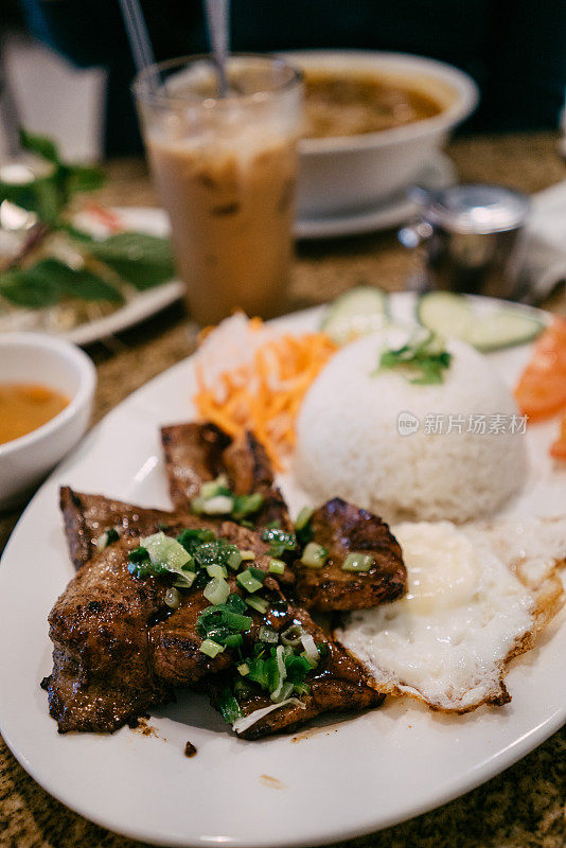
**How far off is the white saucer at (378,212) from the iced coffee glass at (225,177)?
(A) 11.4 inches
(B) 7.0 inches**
B

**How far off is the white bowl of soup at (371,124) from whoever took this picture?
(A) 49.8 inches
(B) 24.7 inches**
B

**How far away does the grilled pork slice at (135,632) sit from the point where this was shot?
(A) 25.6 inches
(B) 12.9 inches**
B

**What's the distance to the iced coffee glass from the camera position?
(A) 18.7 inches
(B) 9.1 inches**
A

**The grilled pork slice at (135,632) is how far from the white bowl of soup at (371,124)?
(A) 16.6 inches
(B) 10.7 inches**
A

